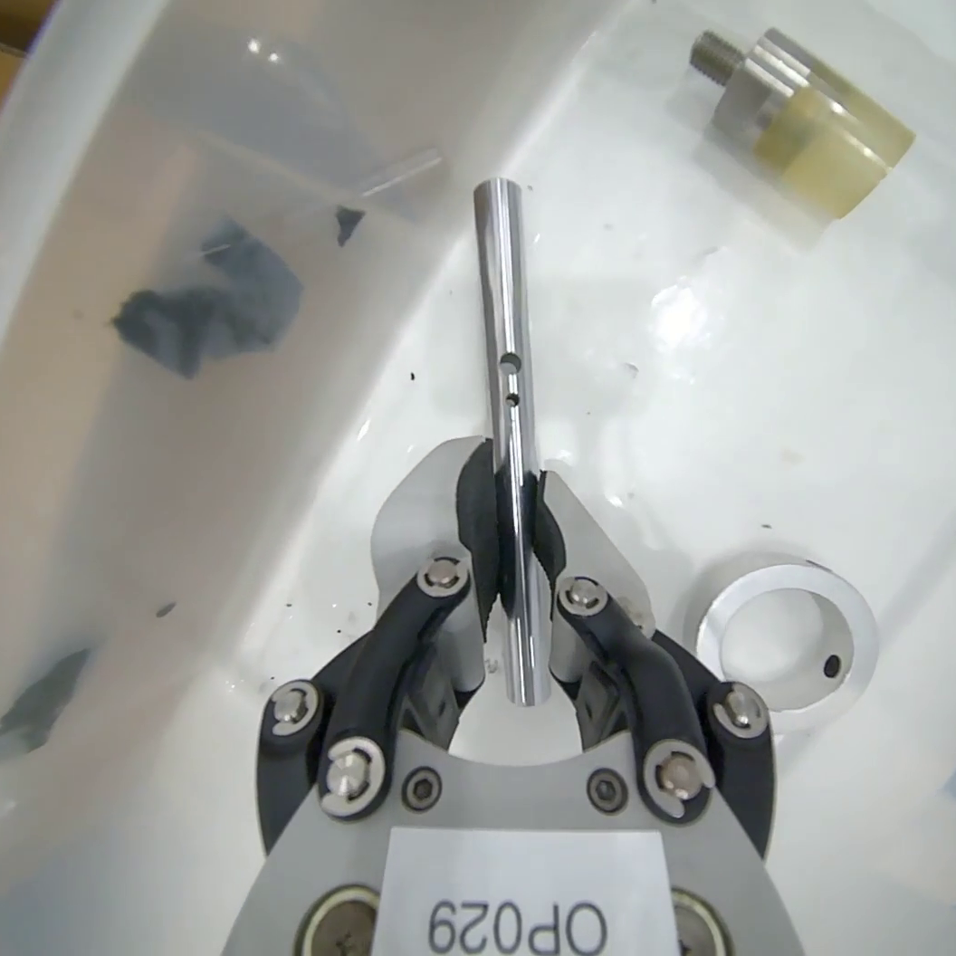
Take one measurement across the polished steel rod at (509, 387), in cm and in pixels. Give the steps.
Physical size ≈ 15.0 cm
Edge pixels: (496, 178), (531, 704)
Size in the image = √((531 − 496)² + (704 − 178)²) = 527 px
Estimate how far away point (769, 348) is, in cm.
11.9
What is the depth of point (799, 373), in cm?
11.9
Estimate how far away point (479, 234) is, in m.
0.116
